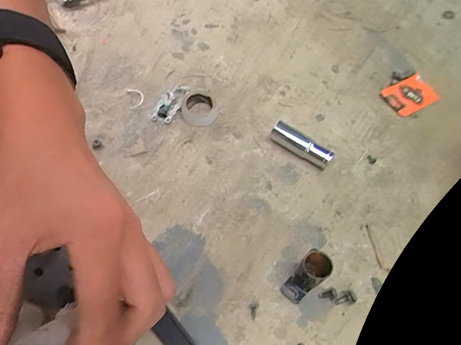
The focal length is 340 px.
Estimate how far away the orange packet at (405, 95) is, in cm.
47.3
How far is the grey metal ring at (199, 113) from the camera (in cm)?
44.8
